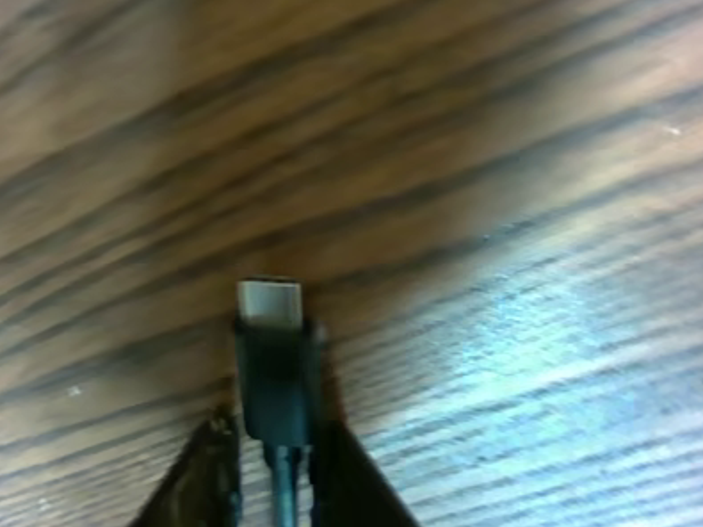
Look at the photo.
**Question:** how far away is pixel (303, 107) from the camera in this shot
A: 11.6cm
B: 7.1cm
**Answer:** B: 7.1cm

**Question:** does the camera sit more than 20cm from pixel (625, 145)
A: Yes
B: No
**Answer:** B: No

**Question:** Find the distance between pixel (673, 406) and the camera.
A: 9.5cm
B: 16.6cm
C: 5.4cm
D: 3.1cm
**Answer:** A: 9.5cm

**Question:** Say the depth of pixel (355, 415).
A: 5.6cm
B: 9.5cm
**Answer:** B: 9.5cm

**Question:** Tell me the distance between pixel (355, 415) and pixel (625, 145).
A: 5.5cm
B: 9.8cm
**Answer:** A: 5.5cm

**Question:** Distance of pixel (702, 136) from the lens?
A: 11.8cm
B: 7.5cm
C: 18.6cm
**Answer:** B: 7.5cm

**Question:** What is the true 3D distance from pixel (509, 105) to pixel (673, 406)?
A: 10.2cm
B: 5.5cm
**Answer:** B: 5.5cm

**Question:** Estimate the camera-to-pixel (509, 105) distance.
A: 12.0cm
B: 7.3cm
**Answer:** B: 7.3cm

